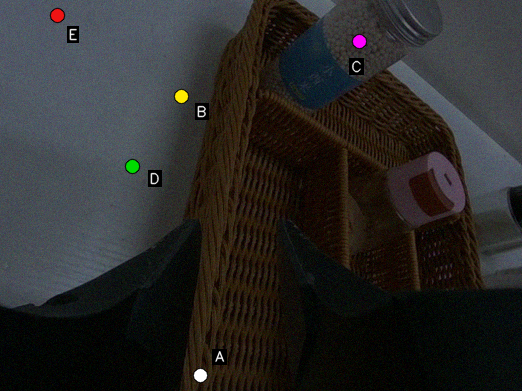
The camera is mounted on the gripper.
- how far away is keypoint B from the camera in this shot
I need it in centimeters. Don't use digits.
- thirty centimetres
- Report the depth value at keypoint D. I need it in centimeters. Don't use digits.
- twenty-six centimetres
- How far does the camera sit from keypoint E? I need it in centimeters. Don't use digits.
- twenty-six centimetres
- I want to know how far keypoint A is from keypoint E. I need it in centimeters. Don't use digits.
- twenty-five centimetres
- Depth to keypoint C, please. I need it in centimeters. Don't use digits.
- twenty-six centimetres
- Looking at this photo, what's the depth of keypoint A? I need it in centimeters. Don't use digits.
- eighteen centimetres
